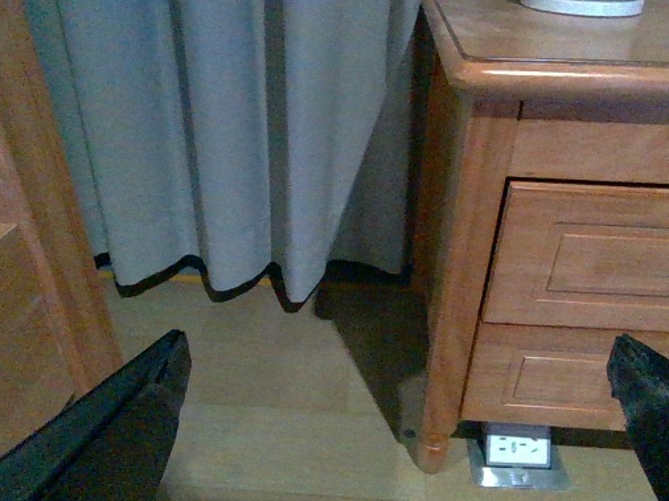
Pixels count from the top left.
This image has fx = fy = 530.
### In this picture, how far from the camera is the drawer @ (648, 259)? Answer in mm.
444 millimeters

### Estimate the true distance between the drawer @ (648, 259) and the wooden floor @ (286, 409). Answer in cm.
49.6 centimeters

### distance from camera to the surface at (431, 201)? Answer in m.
0.675 meters

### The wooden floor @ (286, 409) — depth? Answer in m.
0.739 meters

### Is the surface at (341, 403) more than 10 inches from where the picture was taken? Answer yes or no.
yes

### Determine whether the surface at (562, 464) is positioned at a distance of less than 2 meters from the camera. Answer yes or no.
yes

